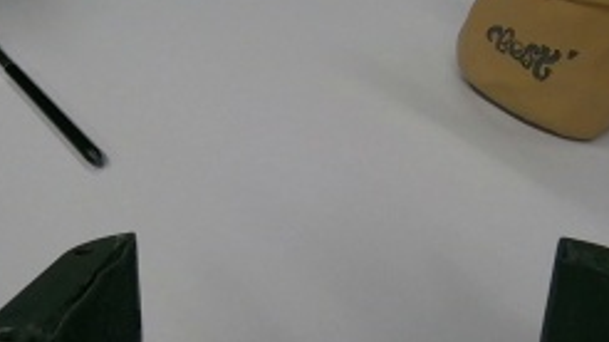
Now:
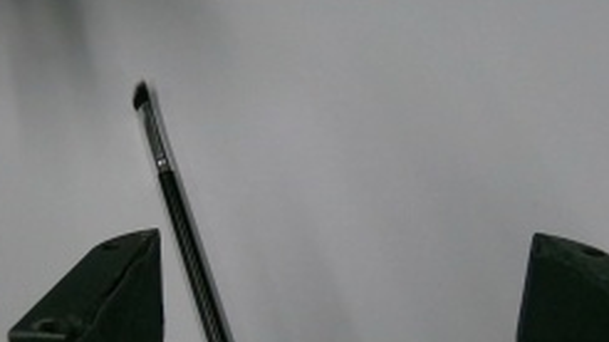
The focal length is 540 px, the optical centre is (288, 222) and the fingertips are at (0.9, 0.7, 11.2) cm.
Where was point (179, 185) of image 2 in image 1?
[29, 77]
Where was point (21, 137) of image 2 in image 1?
out of view
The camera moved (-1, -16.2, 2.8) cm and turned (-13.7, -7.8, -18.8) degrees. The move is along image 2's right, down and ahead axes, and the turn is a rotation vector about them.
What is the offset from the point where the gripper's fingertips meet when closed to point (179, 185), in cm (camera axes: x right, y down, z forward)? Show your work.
Same point in image 1: (29, 77)
Lens distortion: small
With the camera's turn undone = (29, 77) rotated by (13.7, 7.8, 18.8) degrees = (174, -133)
Disparity in y = -133 - 185 = -318 px
Pixels from centre = -133 - 222 = -355 px
Depth = (focal length * move down - pixels from centre * move ahead) / disparity = (540 * (-16.2) - (-355) * 2.8) / (-318) = (-8748 - (-994)) / (-318) = -7754 / (-318) = 24.4 cm
Right of the camera = (x - centre x) * depth / focal length = (179 - 288) * 24.4 / 540 = -4.9 cm
Down from the camera = (y - centre y) * depth / focal length = (185 - 222) * 24.4 / 540 = -1.7 cm
Offset = (right, down, depth) - fingertips = (-4.9, -1.7, 24.4) - (0.9, 0.7, 11.2) = (-5.8, -2.4, 13.2) cm
Between the fingers? no
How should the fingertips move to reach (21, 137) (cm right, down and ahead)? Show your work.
Same point in image 1: out of view, so can't triangulate
Estimated depth ~ 25.2 cm
Right of the camera = (x - centre x) * depth / focal length = (21 - 288) * 25.2 / 540 = -12.5 cm
Down from the camera = (y - centre y) * depth / focal length = (137 - 222) * 25.2 / 540 = -4.0 cm
Offset = (right, down, depth) - fingertips = (-12.5, -4.0, 25.2) - (0.9, 0.7, 11.2) = (-13.4, -4.7, 14.0) cm
Between the fingers? no
